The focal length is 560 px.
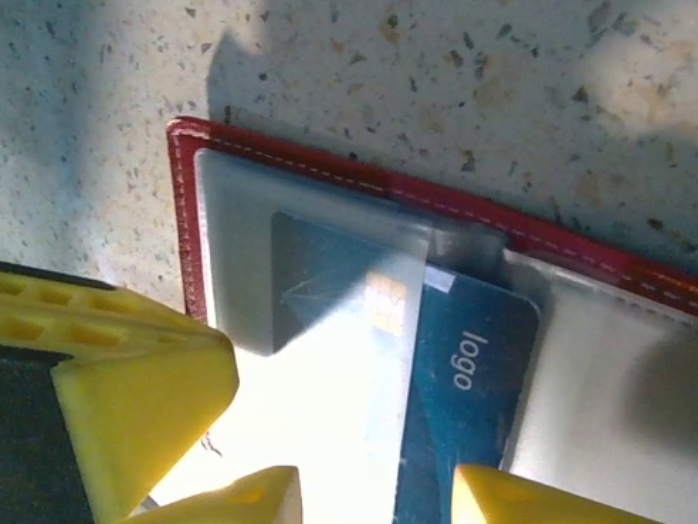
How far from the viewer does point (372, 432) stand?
0.393 feet

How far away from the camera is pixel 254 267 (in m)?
0.125

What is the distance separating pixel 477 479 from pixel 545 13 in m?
0.066

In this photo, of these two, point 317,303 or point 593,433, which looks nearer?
point 593,433

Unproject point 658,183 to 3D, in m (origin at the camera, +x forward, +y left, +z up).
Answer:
(0.073, -0.042, 0.010)

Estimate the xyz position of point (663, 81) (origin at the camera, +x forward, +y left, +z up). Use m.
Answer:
(0.069, -0.040, 0.023)

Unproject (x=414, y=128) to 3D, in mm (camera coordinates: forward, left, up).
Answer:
(95, -11, 23)

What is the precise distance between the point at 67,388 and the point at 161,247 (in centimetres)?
7.5

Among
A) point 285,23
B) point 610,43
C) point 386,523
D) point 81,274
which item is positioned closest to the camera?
point 610,43

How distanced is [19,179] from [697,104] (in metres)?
0.219

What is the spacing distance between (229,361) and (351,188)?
0.158 feet

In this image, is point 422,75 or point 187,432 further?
point 187,432

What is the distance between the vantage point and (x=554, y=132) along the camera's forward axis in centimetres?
8.0

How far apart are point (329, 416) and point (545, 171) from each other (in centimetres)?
7.6

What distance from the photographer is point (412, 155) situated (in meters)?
0.097

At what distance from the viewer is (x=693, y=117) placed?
2.69 inches

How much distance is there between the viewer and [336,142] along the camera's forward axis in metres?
0.107

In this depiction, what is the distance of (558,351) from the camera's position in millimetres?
83

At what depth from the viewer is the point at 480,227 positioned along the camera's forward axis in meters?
0.088

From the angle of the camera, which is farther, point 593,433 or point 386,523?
point 386,523

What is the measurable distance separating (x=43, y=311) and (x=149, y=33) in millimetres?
67

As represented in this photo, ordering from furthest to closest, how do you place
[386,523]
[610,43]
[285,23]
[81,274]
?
[81,274] → [386,523] → [285,23] → [610,43]

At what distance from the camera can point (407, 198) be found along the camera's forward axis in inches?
3.84
